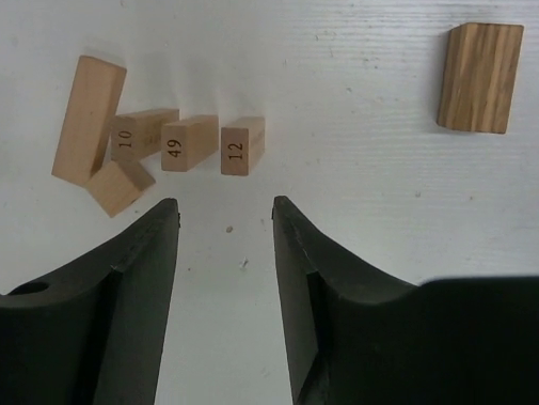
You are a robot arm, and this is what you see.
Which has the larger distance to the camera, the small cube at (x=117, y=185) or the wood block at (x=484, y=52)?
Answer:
The small cube.
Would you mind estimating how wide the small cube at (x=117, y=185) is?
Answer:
3.7 cm.
